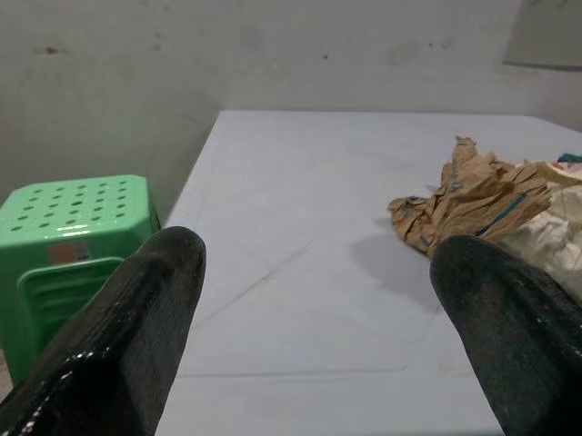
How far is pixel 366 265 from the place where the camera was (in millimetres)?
290

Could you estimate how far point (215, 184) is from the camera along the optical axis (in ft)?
1.44

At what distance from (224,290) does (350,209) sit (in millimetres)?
178

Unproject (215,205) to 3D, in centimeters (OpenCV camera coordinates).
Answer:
(-8.0, -1.1, 38.6)

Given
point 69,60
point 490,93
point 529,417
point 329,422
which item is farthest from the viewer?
point 490,93

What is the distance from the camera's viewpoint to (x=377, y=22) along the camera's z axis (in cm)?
83.6

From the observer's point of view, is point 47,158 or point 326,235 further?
point 47,158

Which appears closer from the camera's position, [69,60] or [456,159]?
[456,159]

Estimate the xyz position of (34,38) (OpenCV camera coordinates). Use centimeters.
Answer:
(-56.2, -38.7, 80.6)

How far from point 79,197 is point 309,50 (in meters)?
0.59

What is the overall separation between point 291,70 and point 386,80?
232mm

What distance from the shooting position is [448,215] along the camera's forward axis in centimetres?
27.1

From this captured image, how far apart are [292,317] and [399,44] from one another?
2.682 feet

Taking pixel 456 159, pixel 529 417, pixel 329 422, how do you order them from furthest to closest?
pixel 456 159, pixel 329 422, pixel 529 417

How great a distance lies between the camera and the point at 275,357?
206 millimetres

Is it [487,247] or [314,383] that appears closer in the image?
[487,247]

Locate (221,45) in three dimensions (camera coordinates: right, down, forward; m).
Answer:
(-0.159, -0.382, 0.827)

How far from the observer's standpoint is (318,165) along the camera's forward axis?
0.51m

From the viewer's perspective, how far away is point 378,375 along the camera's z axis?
0.646ft

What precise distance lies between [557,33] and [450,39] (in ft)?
0.86

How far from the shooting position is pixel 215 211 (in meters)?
0.37

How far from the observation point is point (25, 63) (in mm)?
817

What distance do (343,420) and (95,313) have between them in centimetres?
15.0
